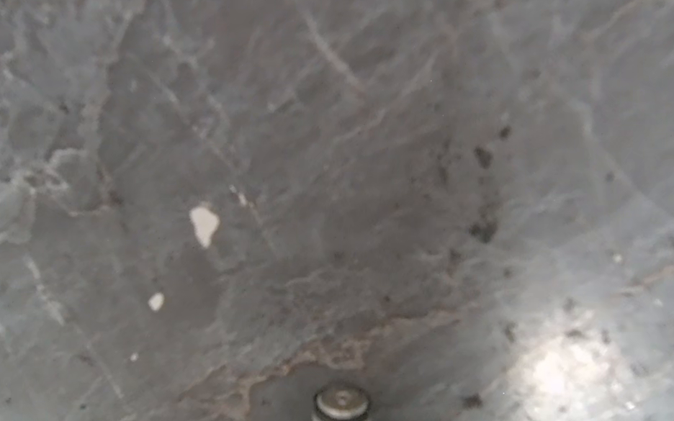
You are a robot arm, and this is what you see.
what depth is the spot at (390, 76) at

7.1 cm.

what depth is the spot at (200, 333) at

8.4 cm.

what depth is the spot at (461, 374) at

8.1 cm.

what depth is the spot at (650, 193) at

7.1 cm.

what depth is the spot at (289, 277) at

8.0 cm.

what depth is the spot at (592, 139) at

7.0 cm.

